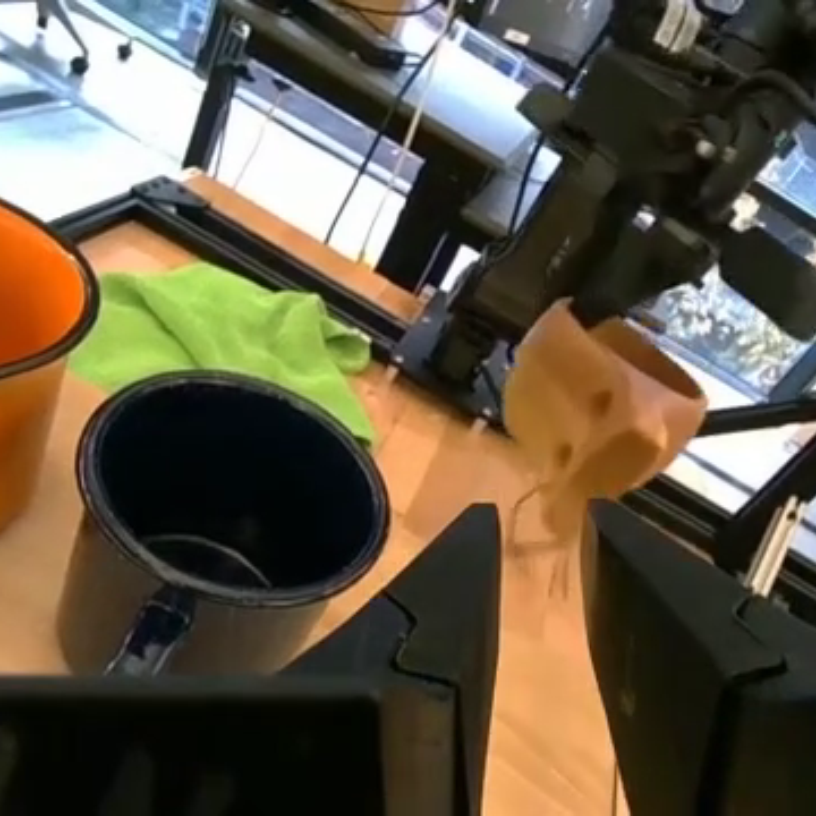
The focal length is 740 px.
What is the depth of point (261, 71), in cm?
109.4
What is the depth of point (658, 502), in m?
0.802
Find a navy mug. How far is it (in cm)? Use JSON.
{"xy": [223, 533], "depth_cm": 31.7}
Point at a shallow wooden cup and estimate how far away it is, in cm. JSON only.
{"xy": [608, 409], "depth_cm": 38.0}
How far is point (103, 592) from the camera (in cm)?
22.5
